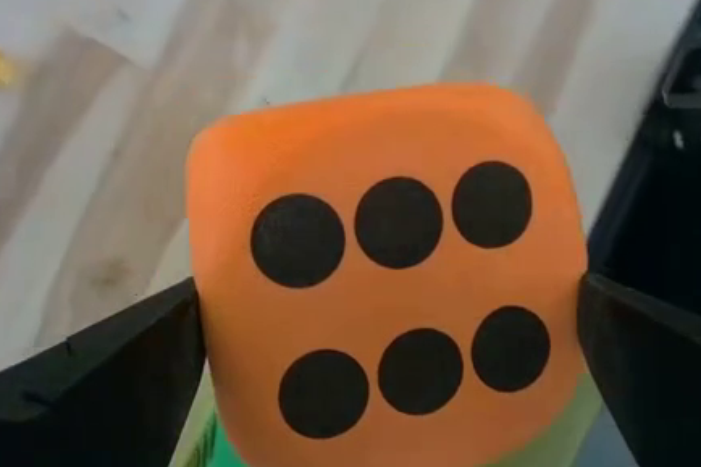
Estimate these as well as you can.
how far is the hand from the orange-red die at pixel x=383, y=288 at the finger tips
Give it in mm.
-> 14 mm
